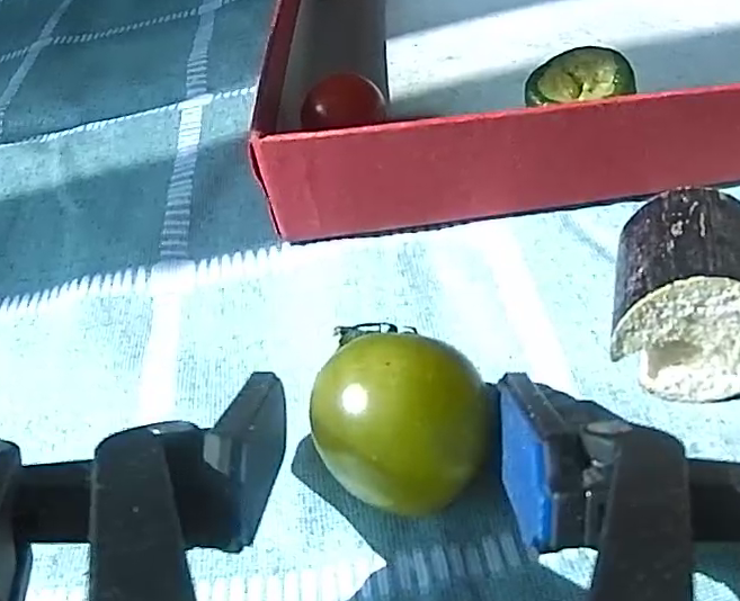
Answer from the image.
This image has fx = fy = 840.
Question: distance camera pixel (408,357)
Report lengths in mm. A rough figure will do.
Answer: around 145 millimeters

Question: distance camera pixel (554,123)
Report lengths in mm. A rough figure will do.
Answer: around 202 millimeters

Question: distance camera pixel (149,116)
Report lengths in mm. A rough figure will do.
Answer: around 307 millimeters

